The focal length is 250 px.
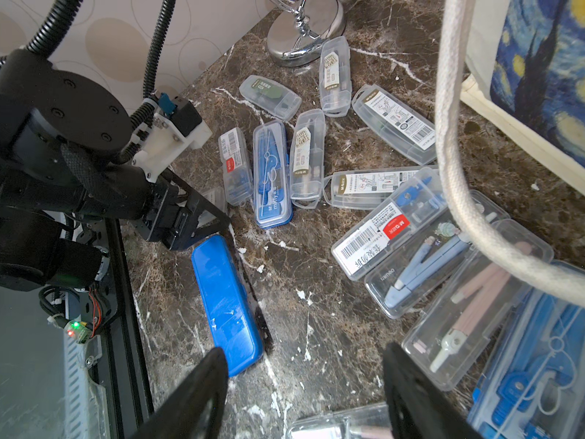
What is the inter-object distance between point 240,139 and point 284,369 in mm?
300

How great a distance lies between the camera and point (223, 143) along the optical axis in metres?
0.394

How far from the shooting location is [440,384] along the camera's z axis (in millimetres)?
191

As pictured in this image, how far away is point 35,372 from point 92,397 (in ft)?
0.471

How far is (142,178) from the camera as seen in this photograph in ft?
0.837

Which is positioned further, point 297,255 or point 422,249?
point 297,255

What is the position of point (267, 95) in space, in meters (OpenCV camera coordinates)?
(-0.040, -0.186, 0.395)

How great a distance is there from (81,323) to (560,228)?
0.582 meters

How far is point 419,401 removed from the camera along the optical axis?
0.065 m

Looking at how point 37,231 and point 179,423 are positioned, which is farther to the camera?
point 37,231

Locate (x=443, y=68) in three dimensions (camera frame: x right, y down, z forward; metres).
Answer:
(0.081, -0.075, 0.127)

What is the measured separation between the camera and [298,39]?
1.368ft

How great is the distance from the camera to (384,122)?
11.48 inches

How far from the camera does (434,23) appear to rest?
0.340 m

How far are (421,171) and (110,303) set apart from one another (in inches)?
17.60

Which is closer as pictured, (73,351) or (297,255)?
(297,255)

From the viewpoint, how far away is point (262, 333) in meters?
0.278
